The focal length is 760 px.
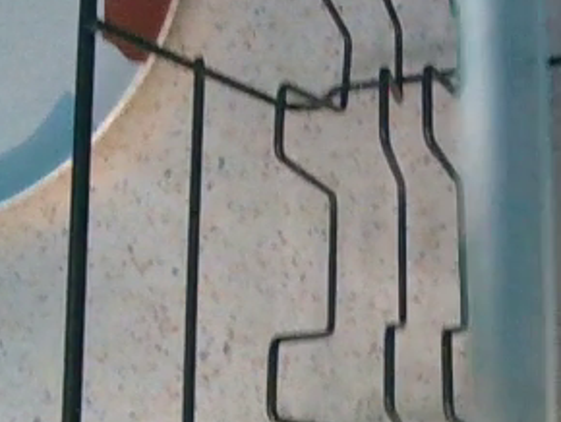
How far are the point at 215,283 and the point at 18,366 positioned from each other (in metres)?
0.10

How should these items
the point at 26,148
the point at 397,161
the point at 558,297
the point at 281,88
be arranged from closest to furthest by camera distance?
the point at 558,297
the point at 397,161
the point at 281,88
the point at 26,148

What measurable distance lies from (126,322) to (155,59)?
0.12m

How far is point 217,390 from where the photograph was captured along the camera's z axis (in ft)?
1.08

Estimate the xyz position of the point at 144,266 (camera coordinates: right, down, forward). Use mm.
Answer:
(-59, 24, 354)

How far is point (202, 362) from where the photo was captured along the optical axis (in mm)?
335

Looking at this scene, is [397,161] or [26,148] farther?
[26,148]

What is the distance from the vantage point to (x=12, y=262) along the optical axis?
382 mm

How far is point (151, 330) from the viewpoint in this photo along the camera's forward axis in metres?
0.35

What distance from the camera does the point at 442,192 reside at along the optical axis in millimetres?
306

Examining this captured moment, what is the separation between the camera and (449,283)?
0.30 metres

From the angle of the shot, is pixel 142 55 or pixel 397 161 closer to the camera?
pixel 397 161

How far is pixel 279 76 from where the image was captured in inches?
13.58

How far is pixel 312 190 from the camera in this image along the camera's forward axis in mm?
329

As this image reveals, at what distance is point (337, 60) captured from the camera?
33.5cm

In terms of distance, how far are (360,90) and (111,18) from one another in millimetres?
125

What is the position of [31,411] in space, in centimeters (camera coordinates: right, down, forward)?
(-10.9, 8.9, 36.3)

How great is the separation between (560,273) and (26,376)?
0.794 feet

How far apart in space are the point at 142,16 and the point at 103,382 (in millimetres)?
164

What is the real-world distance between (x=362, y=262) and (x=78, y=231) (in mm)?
125

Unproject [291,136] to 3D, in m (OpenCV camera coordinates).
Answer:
(0.006, -0.033, 0.337)

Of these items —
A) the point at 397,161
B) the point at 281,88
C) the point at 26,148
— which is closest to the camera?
the point at 397,161

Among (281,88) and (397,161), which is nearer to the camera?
(397,161)
